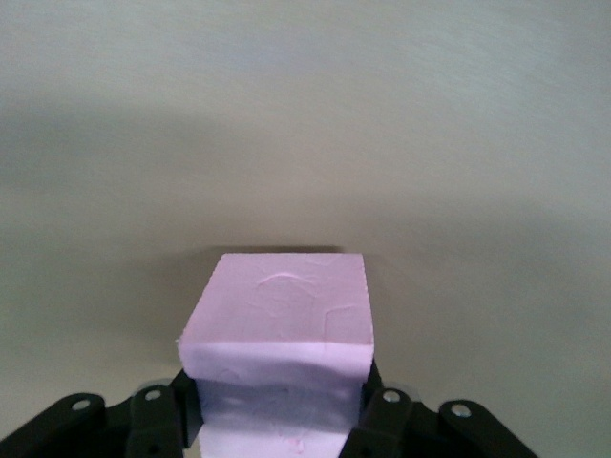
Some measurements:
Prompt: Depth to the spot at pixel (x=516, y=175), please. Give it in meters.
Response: About 0.166 m

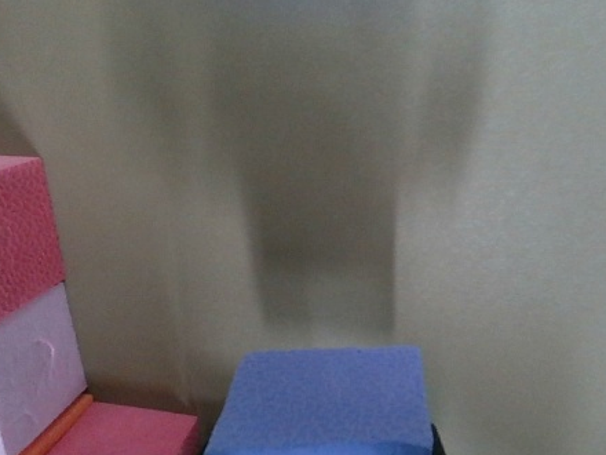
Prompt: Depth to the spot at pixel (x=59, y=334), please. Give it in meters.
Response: About 0.270 m

